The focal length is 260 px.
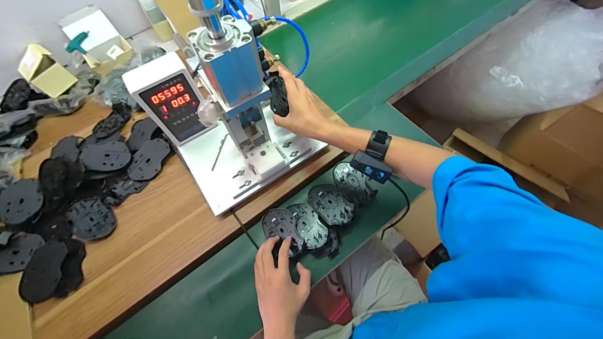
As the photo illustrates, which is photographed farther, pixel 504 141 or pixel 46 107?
pixel 504 141

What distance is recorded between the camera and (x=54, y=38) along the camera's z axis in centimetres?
78.6

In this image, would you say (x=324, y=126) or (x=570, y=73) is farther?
(x=570, y=73)

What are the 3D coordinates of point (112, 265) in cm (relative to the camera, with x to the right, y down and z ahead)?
(-38.8, 19.8, 53.3)

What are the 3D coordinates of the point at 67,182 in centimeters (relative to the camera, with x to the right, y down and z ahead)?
(-52.2, 2.9, 57.8)

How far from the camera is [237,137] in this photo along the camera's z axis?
50.9 centimetres

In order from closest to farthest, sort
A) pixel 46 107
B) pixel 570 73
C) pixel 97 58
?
pixel 46 107 → pixel 97 58 → pixel 570 73

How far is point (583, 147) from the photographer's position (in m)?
1.082

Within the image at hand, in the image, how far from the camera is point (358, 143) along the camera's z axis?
0.470 meters

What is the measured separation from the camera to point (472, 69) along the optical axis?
111.5 centimetres

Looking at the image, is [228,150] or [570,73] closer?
[228,150]

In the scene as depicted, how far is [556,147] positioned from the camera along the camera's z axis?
1162 mm

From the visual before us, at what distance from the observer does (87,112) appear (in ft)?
2.374

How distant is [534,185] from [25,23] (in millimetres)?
1952

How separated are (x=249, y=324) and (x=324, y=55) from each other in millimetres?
726

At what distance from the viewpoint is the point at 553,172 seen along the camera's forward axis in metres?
1.251

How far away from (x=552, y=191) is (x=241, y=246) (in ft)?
4.522

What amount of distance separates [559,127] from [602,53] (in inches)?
12.05

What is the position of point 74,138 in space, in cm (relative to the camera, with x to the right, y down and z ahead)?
(-57.6, -7.8, 66.0)

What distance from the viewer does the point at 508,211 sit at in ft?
1.046

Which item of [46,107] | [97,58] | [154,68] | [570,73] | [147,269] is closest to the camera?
[154,68]

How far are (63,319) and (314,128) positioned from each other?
0.592 meters

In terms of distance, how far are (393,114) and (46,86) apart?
97.1 cm
